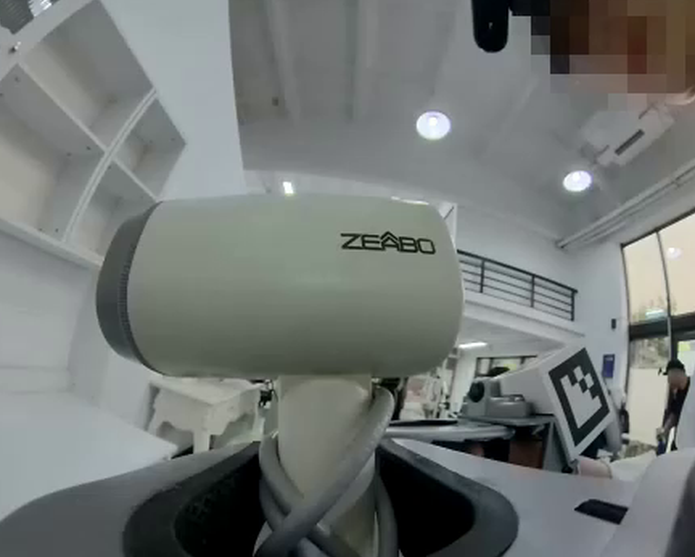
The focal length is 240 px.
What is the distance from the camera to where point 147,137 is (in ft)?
2.730

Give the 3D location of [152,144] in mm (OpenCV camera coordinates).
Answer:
(-859, -665, 872)

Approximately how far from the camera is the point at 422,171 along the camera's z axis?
4690mm

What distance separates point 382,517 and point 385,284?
9.7cm

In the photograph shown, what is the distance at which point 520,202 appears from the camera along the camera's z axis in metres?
4.795

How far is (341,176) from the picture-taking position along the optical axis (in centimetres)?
466.8

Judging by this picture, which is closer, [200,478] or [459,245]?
[200,478]

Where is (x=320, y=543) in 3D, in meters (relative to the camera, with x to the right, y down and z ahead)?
(-0.006, 0.093, 0.056)

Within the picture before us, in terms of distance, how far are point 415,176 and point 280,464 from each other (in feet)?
17.280

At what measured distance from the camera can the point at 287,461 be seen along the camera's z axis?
0.077 meters

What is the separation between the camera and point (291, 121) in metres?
4.513

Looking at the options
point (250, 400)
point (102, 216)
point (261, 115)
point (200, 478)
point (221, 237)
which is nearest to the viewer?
point (200, 478)

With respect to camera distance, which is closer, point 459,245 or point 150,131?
point 150,131

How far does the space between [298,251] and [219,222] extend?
0.109ft

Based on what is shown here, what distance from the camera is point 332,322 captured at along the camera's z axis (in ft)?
0.270

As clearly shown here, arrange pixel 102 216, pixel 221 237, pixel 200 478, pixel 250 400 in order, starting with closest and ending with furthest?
1. pixel 200 478
2. pixel 221 237
3. pixel 102 216
4. pixel 250 400

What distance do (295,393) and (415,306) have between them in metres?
0.056

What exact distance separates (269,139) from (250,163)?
61.9cm

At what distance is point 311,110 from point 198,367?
5365 millimetres

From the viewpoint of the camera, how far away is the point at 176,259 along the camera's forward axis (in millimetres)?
77

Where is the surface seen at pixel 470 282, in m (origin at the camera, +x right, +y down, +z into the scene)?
(2.405, 0.025, 4.632)

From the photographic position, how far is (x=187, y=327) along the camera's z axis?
0.245 ft
